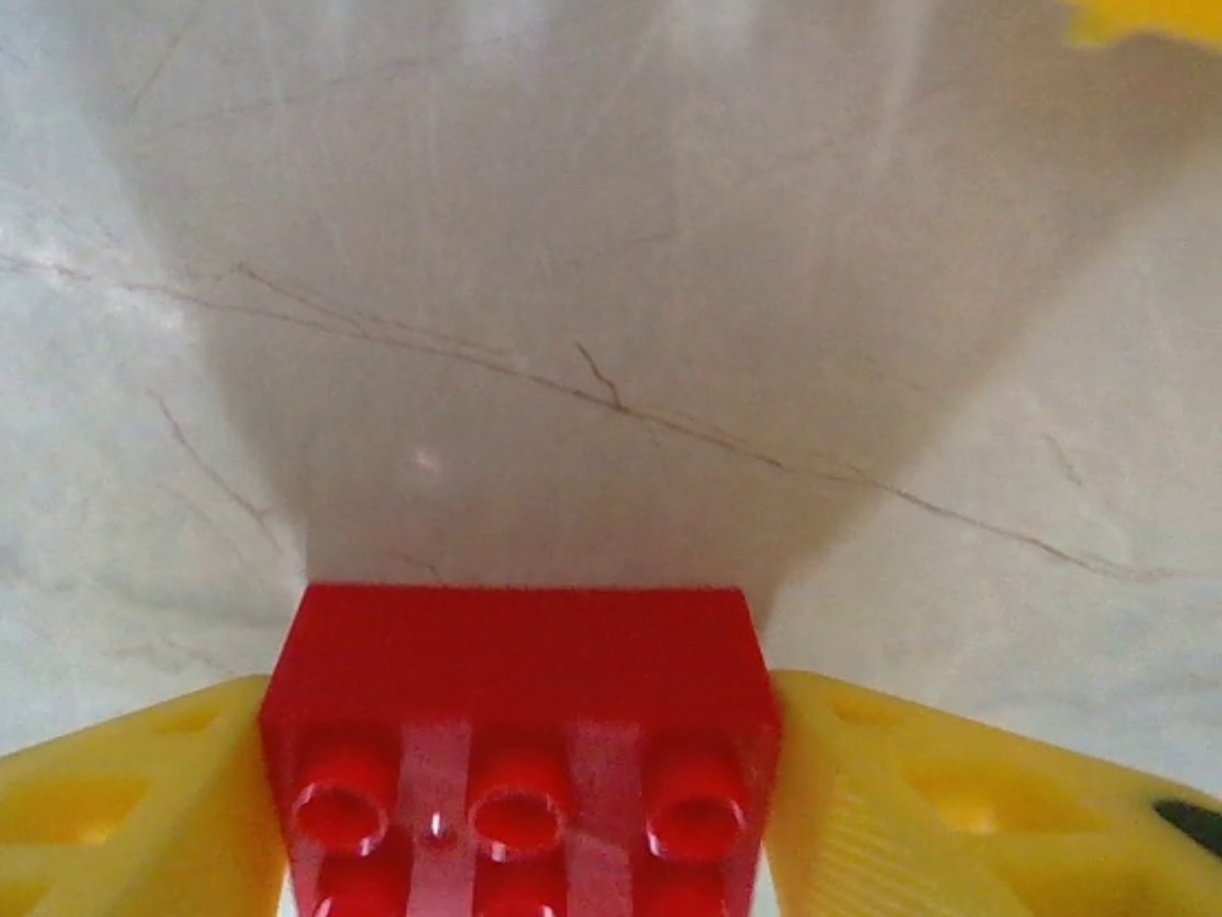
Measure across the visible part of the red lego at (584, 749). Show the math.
Real size ≈ 4.7 cm
Edge pixels: (264, 749), (776, 749)
Size in pixels = 776 − 264 = 512 px
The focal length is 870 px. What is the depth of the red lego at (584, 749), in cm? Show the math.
Depth = focal length × real size / size in pixels = 870 × 4.7 / 512 = 8.0 cm
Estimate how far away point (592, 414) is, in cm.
8.5
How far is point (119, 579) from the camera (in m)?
0.096
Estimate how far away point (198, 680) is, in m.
0.102
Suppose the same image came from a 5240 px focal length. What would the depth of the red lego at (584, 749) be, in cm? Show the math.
Depth = focal length × real size / size in pixels = 5240 × 4.7 / 512 = 48.1 cm
